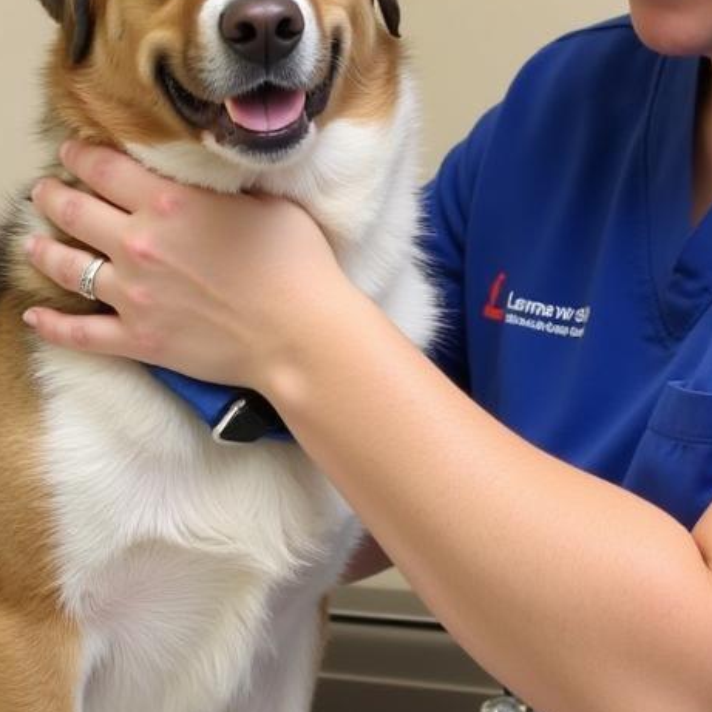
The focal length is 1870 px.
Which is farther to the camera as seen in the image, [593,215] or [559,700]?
[593,215]

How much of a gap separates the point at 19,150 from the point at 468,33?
58 cm

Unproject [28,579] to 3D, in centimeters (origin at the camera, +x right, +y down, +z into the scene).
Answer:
(-20, 14, 115)

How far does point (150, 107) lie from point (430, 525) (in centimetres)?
41

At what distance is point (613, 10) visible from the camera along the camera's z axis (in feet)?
6.45

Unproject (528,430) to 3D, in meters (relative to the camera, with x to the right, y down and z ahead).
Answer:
(0.12, 0.05, 1.28)

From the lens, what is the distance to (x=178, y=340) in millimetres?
1143

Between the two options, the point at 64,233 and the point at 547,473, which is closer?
the point at 547,473

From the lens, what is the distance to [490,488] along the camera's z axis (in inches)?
38.6

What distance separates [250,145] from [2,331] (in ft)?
0.72

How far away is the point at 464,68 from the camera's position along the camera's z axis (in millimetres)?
2141

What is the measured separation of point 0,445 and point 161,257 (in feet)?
0.51

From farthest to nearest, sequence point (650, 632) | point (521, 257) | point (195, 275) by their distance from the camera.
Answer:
point (521, 257)
point (195, 275)
point (650, 632)

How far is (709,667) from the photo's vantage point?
3.00 ft

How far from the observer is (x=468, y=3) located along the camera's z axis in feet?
6.97

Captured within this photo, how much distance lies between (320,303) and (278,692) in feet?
1.19

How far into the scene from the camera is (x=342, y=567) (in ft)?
4.29

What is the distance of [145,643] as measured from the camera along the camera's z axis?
4.00 ft

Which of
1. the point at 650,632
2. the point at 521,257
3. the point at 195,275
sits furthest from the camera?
the point at 521,257

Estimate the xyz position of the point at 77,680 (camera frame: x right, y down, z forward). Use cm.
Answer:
(-17, 20, 116)

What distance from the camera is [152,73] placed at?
122 centimetres

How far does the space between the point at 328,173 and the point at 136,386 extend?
0.21 meters
